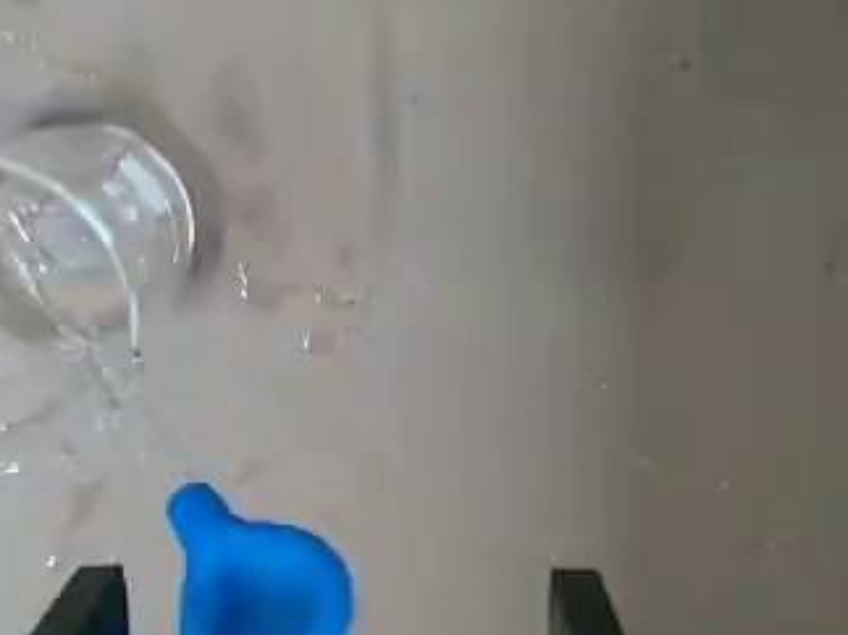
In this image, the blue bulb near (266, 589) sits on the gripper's left.
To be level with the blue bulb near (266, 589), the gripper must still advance 5.5 cm.
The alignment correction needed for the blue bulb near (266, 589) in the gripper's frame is 2.0 cm left and 2.4 cm down.
